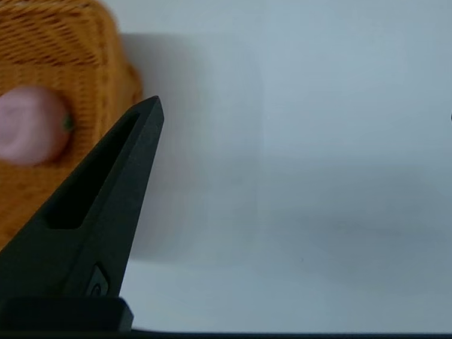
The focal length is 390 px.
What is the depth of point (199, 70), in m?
0.33
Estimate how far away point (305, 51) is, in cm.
31.4
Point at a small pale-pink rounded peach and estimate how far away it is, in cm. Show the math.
Location: (24, 128)
Edge pixels: (3, 160), (54, 92)
Apparent size = √((54 − 3)² + (160 − 92)²) = 85 px
Real size ≈ 6.9 cm
Distance from the camera = focal length × real size / apparent size = 390 × 6.9 / 85 = 31.7 cm
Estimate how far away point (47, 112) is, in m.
0.33
